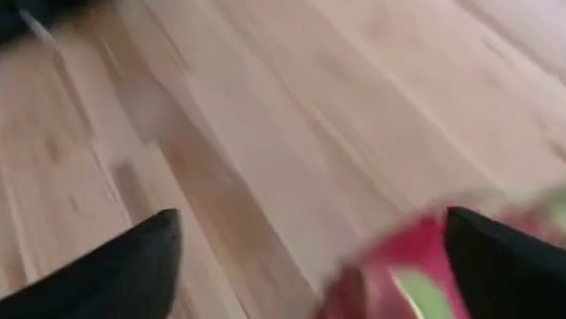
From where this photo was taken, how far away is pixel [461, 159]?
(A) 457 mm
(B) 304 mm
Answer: (B) 304 mm
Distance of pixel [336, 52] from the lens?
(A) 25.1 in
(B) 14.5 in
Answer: (B) 14.5 in
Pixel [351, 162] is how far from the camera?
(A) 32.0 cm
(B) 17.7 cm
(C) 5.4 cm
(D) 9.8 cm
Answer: (A) 32.0 cm
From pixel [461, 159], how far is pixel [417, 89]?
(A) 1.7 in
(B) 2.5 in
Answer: (B) 2.5 in
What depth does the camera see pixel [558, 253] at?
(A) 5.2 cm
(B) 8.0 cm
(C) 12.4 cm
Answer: (B) 8.0 cm
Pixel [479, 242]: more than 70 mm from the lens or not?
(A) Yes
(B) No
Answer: (A) Yes
